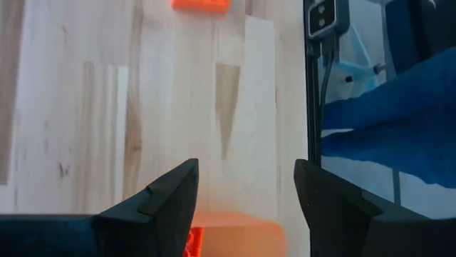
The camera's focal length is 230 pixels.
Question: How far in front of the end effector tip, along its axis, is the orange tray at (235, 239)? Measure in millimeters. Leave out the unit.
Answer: 111

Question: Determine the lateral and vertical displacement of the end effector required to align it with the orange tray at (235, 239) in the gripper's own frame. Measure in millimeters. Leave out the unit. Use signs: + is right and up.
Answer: (-4, -154)

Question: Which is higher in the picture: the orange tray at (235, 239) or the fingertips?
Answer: the fingertips

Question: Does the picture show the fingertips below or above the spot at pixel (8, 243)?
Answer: above

